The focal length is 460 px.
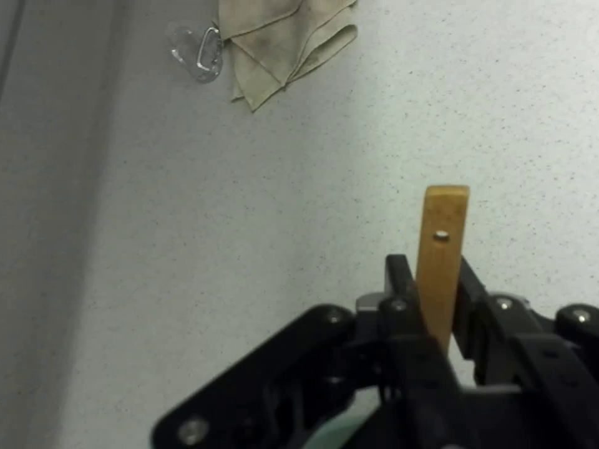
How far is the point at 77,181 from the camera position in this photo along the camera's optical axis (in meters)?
0.543

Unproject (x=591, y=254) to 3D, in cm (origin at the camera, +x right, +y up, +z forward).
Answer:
(18.7, -1.9, 28.0)

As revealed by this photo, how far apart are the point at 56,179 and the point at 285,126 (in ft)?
0.896

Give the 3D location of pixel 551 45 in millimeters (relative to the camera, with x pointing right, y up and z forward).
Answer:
(190, 135, 331)

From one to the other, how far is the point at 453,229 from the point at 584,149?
9.04 inches

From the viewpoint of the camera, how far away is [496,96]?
0.341 metres

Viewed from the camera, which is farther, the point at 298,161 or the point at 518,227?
the point at 298,161

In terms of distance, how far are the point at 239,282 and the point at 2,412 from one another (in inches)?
10.48

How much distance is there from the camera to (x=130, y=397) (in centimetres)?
42.1

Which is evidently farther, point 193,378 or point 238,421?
point 193,378

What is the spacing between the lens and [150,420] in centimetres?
40.4

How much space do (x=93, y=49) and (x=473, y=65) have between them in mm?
460

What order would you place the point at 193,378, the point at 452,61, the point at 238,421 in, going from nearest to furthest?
the point at 238,421, the point at 452,61, the point at 193,378

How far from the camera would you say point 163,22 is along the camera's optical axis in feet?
1.839

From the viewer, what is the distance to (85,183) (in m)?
0.538

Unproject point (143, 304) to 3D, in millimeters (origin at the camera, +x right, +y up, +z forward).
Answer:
(-146, -75, 445)

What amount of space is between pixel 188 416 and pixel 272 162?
0.348 meters

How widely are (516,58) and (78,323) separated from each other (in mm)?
469

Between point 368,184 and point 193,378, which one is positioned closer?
point 368,184

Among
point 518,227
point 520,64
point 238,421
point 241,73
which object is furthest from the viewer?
point 241,73

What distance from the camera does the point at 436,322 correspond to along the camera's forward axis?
0.142 metres

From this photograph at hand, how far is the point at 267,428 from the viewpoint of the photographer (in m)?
0.088

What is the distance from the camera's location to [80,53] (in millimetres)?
571
